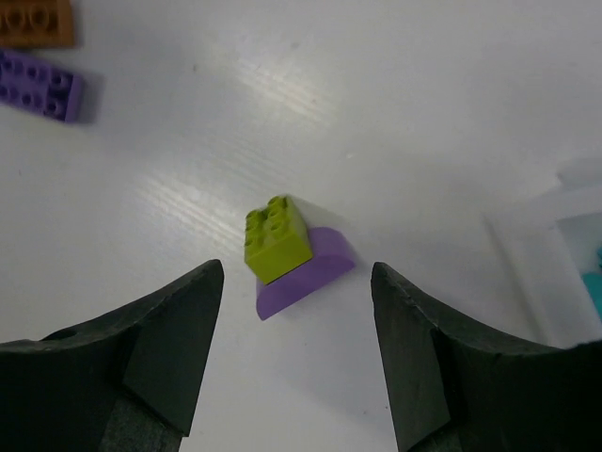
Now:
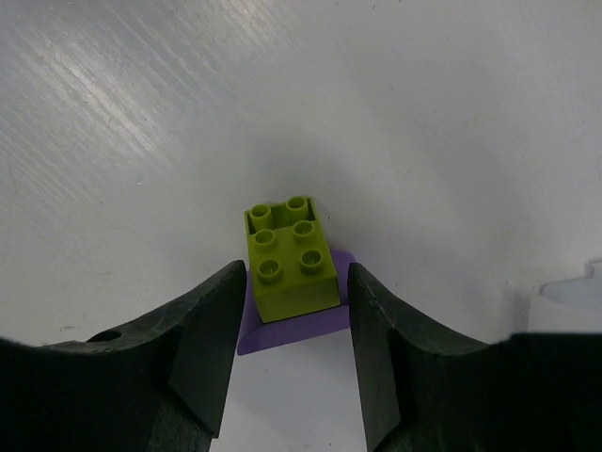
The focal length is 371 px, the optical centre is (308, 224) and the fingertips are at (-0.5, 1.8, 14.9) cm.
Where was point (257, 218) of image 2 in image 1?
[249, 219]
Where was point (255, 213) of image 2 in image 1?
[248, 216]
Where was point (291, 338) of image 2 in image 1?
[295, 297]
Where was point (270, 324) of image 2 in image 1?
[271, 284]
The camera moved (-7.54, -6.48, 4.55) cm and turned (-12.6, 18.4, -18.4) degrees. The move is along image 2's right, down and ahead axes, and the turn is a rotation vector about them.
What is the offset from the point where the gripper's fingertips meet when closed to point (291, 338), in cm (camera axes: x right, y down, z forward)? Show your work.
Match in image 1: (295, 297)
Lens distortion: small
Corrected for the turn = (295, 297) rotated by (12.6, -18.4, 18.4) degrees = (162, 189)
Disparity in y = 189 − 338 = -149 px
Pixels from centre = 189 − 224 = -35 px
Depth = (focal length × move down − pixels from centre × move ahead) ÷ disparity = (371 × (-6.48) − (-35) × 4.55) ÷ (-149) = (-2404.08 − (-159.25)) ÷ (-149) = -2244.83 ÷ (-149) = 15.1 cm
Right of the camera = (x − centre x) × depth ÷ focal length = (291 − 308) × 15.1 ÷ 371 = -0.7 cm
Down from the camera = (y − centre y) × depth ÷ focal length = (338 − 224) × 15.1 ÷ 371 = 4.6 cm
From the fingertips = (right, down, depth) − fingertips = (-0.7, 4.6, 15.1) − (-0.5, 1.8, 14.9) = (-0.2, 2.8, 0.2) cm
Would the fingertips close on that exact spot? no
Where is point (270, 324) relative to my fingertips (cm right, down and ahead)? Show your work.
Match in image 1: (271, 284)
Lens distortion: small
Corrected for the turn = (271, 284) rotated by (12.6, -18.4, 18.4) degrees = (139, 168)
Disparity in y = 168 − 324 = -156 px
Pixels from centre = 168 − 224 = -56 px
Depth = (focal length × move down − pixels from centre × move ahead) ÷ disparity = (371 × (-6.48) − (-56) × 4.55) ÷ (-156) = (-2404.08 − (-254.8)) ÷ (-156) = -2149.28 ÷ (-156) = 13.8 cm
Right of the camera = (x − centre x) × depth ÷ focal length = (270 − 308) × 13.8 ÷ 371 = -1.4 cm
Down from the camera = (y − centre y) × depth ÷ focal length = (324 − 224) × 13.8 ÷ 371 = 3.7 cm
From the fingertips = (right, down, depth) − fingertips = (-1.4, 3.7, 13.8) − (-0.5, 1.8, 14.9) = (-0.9, 1.9, -1.1) cm
Would the fingertips close on that exact spot? yes
